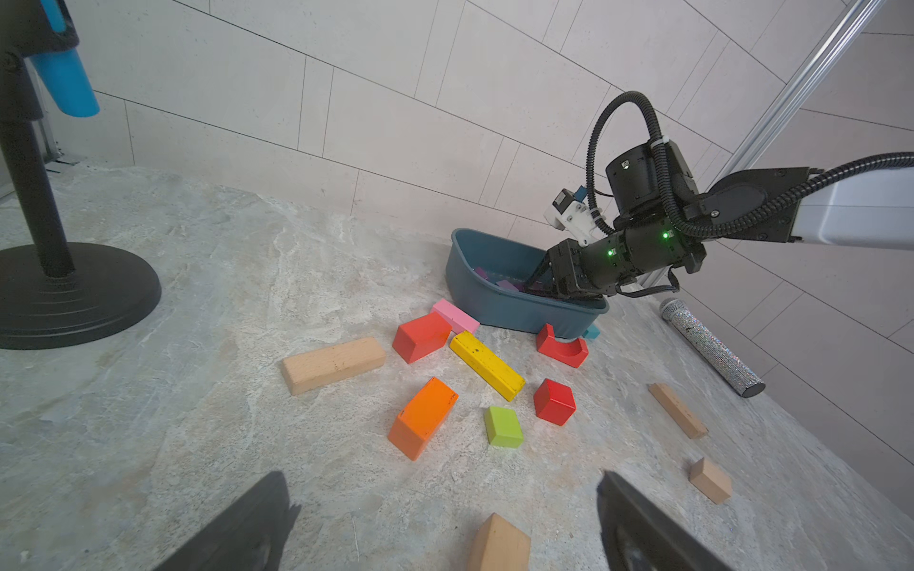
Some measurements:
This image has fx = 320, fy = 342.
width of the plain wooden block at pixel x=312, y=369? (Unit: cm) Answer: 3.1
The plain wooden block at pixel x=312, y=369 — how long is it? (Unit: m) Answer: 0.092
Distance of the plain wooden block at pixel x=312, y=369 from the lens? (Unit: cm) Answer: 28.1
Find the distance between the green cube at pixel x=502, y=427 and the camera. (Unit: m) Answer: 0.309
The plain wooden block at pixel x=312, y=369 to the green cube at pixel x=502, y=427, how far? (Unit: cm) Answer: 18.4
